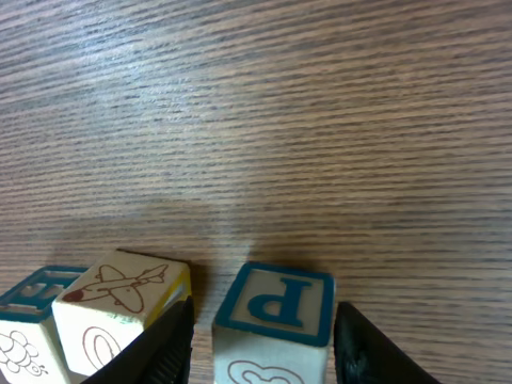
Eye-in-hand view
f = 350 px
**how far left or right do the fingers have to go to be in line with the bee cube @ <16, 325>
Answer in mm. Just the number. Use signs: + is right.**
-78

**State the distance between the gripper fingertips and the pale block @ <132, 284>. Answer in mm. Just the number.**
43

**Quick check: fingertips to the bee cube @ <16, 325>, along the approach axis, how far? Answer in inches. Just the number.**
0.3

